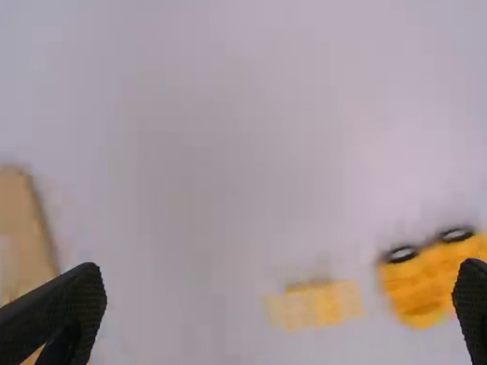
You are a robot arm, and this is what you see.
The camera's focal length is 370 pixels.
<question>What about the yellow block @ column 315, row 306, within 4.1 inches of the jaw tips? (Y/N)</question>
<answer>N</answer>
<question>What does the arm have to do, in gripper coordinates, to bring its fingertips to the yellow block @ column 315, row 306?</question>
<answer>right 1.3 inches, down 7.8 inches and forward 6.3 inches</answer>
